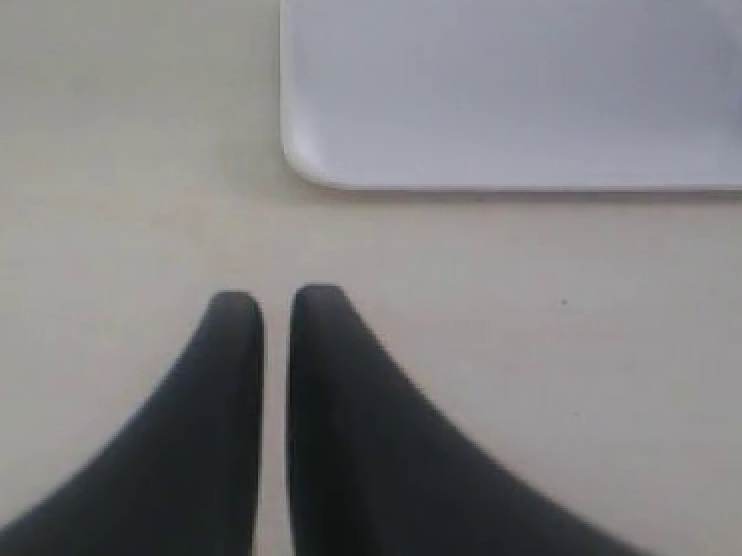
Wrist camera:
What's the distance to the tray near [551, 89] from the camera position?
50.0 cm
teleop check: sideways distance from claw to the tray?
13.8 cm right
